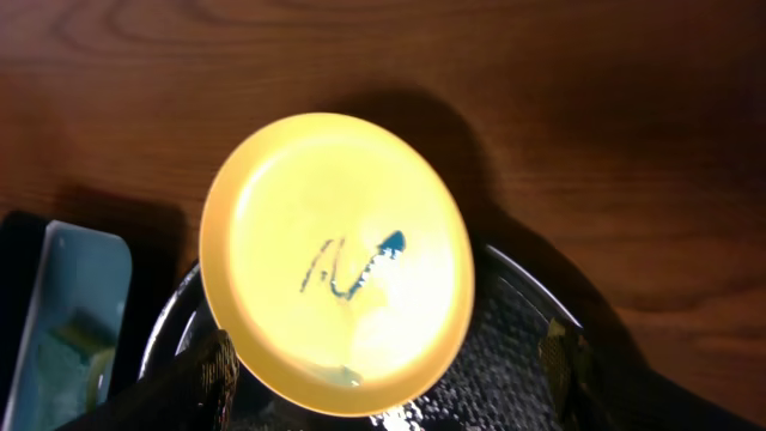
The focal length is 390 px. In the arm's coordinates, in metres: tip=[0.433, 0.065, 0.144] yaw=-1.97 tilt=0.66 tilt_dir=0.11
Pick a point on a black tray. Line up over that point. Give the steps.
Black tray: pixel (491, 395)
Going straight down, the gripper lands at: (461, 309)
Error right in the image ≈ 0.012 m
Error up in the image ≈ -0.051 m
Image right, in the arm's axes = (cos(yaw), sin(yaw)) = (cos(-1.97), sin(-1.97)) = (-0.389, -0.921)
Image up, in the arm's axes = (-sin(yaw), cos(yaw)) = (0.921, -0.389)
Move = error right * image right + error up * image up = 0.012 * (-0.389, -0.921) + (-0.051) * (0.921, -0.389) = (-0.052, 0.009) m
Goal = tip + move = (0.433, 0.065) + (-0.052, 0.009) = (0.381, 0.074) m
Length of the move = sqrt((-0.052)^2 + 0.009^2) = 0.053 m
Lined up before the move (within 0.02 m)? 0.053 >= 0.02, so no
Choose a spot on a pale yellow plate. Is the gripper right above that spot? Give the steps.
Pale yellow plate: pixel (336, 261)
Going straight down, the gripper lands at: (461, 309)
Error right in the image ≈ -0.080 m
Error up in the image ≈ 0.025 m
Image right, in the arm's axes = (cos(yaw), sin(yaw)) = (cos(-1.97), sin(-1.97)) = (-0.389, -0.921)
Image up, in the arm's axes = (-sin(yaw), cos(yaw)) = (0.921, -0.389)
Move = error right * image right + error up * image up = -0.080 * (-0.389, -0.921) + 0.025 * (0.921, -0.389) = (0.054, 0.064) m
Goal = tip + move = (0.433, 0.065) + (0.054, 0.064) = (0.487, 0.129) m
Length of the move = sqrt(0.054^2 + 0.064^2) = 0.084 m
Lined up (within 0.02 m)? 0.084 >= 0.02, so no
